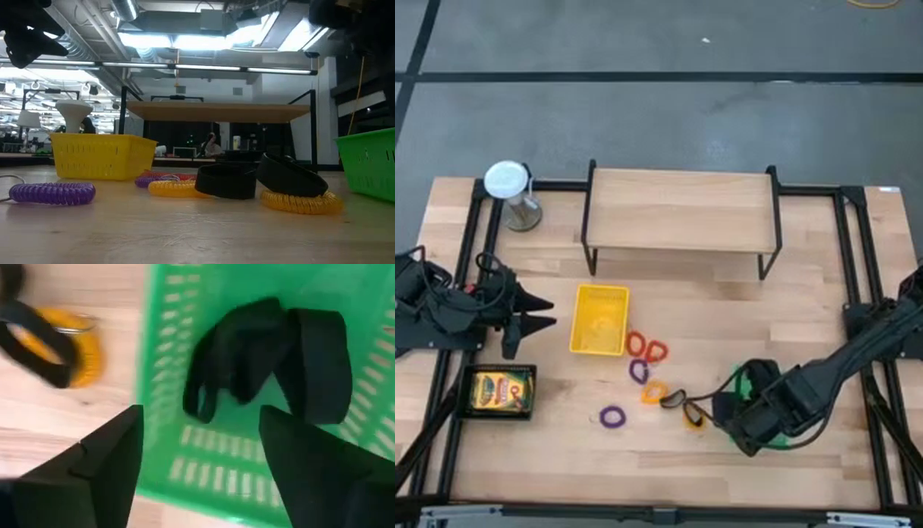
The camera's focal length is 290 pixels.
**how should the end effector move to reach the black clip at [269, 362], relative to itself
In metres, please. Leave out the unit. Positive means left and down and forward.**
(-0.030, -0.012, +0.027)

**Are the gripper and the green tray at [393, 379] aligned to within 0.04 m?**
no

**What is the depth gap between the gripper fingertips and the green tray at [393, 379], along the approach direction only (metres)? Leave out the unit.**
0.024

